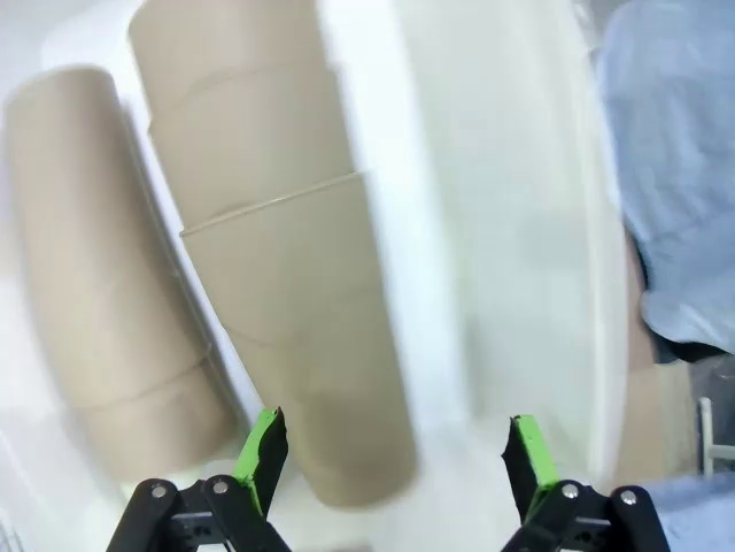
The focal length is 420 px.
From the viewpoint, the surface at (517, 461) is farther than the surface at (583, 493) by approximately 0.03 meters.
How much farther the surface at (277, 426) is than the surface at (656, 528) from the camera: 0.06 meters.
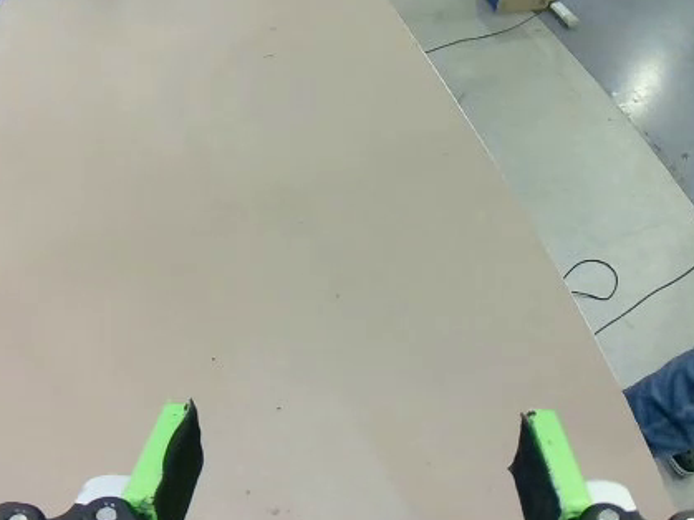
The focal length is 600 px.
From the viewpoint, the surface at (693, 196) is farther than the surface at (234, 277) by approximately 1.01 meters.
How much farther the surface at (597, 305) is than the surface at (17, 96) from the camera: 0.64 meters.
